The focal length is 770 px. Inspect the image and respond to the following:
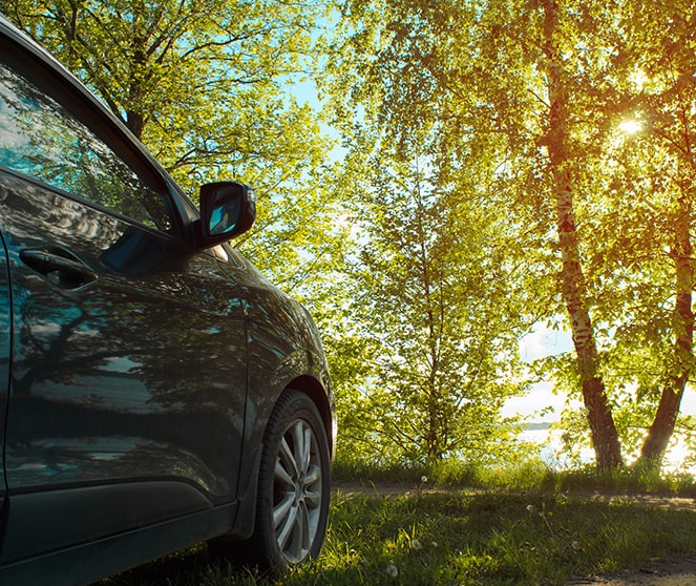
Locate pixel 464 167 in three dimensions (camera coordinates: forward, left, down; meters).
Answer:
(14.03, -2.13, -2.29)

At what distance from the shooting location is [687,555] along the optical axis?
4316 mm

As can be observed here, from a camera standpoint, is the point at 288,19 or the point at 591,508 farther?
the point at 288,19

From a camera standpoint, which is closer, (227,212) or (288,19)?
(227,212)

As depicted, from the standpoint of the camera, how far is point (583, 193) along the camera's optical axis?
12.7 meters

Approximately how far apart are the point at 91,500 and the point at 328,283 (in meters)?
18.4

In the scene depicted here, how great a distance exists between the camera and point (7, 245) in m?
1.82

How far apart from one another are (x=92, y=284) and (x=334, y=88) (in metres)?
15.9

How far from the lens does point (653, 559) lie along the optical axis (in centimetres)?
413

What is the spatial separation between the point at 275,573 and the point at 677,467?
8.54 m

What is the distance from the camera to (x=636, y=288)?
10.9 meters

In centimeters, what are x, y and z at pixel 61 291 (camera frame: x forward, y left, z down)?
(197, 73, 0)

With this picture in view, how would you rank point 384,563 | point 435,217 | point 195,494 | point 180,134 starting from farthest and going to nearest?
point 180,134, point 435,217, point 384,563, point 195,494

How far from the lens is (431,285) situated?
46.3ft

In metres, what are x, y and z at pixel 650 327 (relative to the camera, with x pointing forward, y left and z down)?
(10.45, -4.09, 0.46)

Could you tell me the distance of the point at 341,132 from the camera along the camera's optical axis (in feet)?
55.0

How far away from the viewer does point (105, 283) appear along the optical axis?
2.18 meters

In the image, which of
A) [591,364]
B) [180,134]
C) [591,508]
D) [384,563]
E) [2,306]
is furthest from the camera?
[180,134]

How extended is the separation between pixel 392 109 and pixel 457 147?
5.57 ft

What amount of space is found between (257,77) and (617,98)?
10.8 meters

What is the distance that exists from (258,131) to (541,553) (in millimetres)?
15498

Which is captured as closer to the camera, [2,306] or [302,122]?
[2,306]

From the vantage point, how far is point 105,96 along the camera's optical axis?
16293 millimetres
